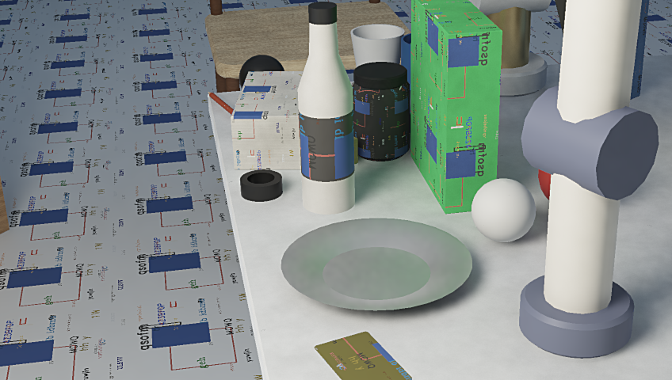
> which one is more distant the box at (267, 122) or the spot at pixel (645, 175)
the box at (267, 122)
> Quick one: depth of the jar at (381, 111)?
4.3 feet
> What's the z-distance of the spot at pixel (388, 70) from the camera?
4.3 feet
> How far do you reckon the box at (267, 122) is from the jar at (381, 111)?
0.5 feet
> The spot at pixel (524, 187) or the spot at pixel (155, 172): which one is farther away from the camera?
the spot at pixel (155, 172)
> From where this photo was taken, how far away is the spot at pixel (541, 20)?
13.2 feet
